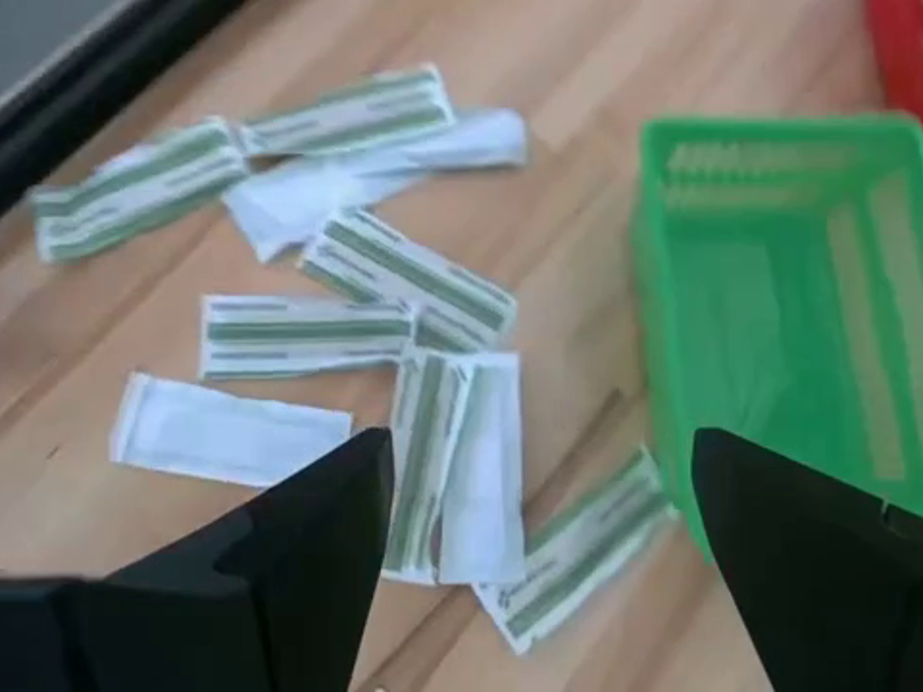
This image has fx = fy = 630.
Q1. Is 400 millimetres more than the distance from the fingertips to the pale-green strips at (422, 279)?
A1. Yes.

